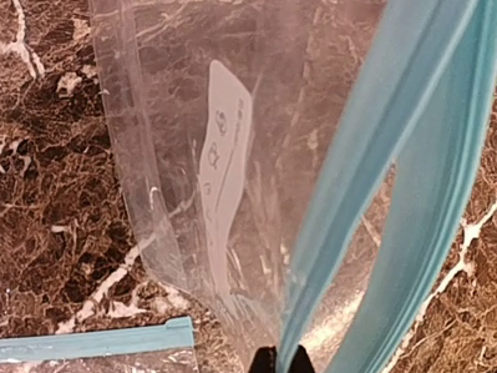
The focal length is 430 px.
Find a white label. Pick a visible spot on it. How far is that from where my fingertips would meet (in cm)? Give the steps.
Where the fingertips would meet: pixel (282, 363), depth ≈ 9.2 cm
White label: pixel (223, 160), depth ≈ 24.2 cm
Ahead = object depth − fingertip depth = 24.2 − 9.2 = 15.0 cm
Right of the fingertips ≈ -3.0 cm
Down from the fingertips ≈ -4.0 cm
Distance = √(ahead² + right² + down²) = √(15.0² + (-3.0)² + (-4.0)²) = 15.8 cm
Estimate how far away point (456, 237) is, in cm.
28.3
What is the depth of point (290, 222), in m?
0.248
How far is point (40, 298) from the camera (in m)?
0.193
